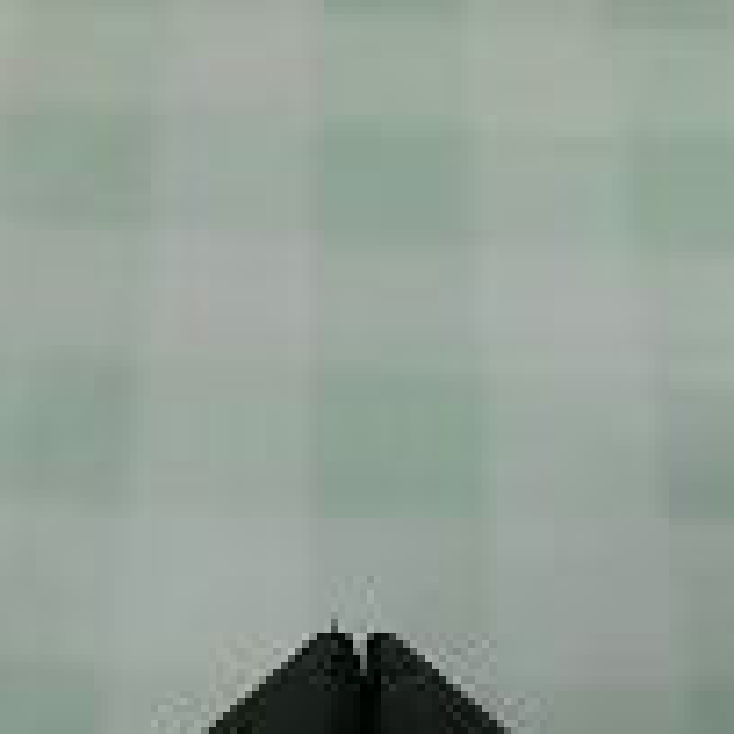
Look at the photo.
<question>Distance, the surface at (169, 543) to the surface at (269, 593)? Reply in plain English.</question>
<answer>The segment joining the surface at (169, 543) and the surface at (269, 593) has a length of 25 millimetres.</answer>
<question>Estimate the distance from the camera to the surface at (104, 82). Reply in plain English.</question>
<answer>Measured from the camera, the surface at (104, 82) is 445 millimetres away.</answer>
<question>Is the surface at (255, 363) at less than 700 millimetres from the camera? (Y/N)</question>
<answer>Y</answer>
